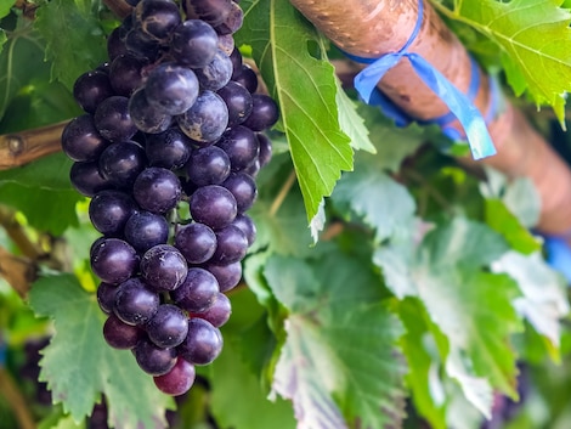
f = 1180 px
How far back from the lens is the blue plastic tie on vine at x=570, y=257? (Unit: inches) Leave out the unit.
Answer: 33.9
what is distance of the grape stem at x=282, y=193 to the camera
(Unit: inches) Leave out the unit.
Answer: 25.7
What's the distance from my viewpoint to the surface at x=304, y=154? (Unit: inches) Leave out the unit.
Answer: 21.1
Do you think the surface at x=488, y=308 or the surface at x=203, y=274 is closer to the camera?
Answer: surface at x=203, y=274
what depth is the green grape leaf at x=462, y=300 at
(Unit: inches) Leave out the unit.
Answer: 27.2
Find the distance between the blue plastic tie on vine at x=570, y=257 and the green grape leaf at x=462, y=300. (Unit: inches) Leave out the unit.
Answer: 7.7
